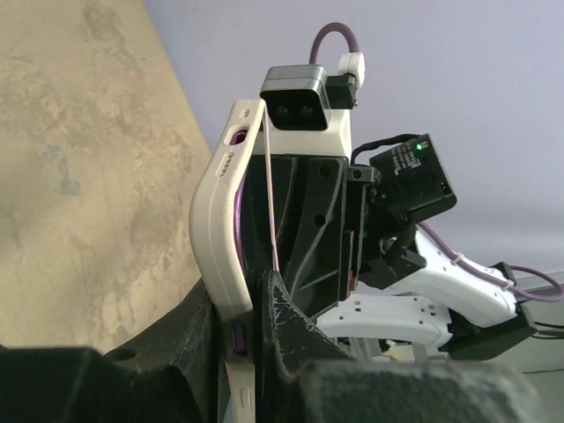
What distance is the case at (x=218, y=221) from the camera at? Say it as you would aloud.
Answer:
Ten centimetres
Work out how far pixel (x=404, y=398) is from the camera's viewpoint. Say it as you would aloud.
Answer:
Three centimetres
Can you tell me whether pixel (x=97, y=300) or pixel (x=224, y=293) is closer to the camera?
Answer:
Pixel (x=224, y=293)
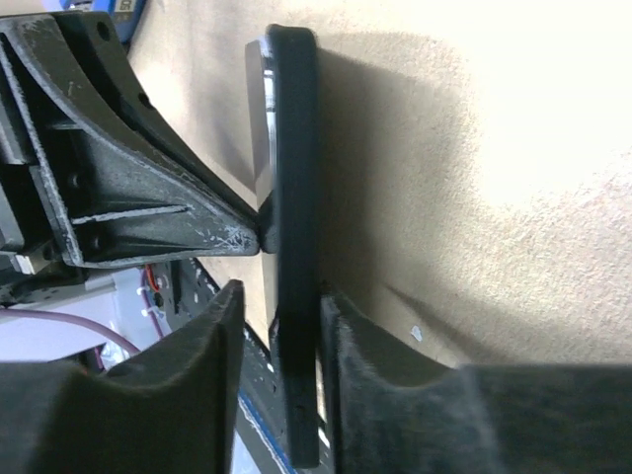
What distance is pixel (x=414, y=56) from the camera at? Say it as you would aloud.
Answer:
Twelve centimetres
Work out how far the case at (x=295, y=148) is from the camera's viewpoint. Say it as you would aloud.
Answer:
Twelve centimetres
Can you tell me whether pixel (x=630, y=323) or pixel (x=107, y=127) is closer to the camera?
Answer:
Pixel (x=630, y=323)
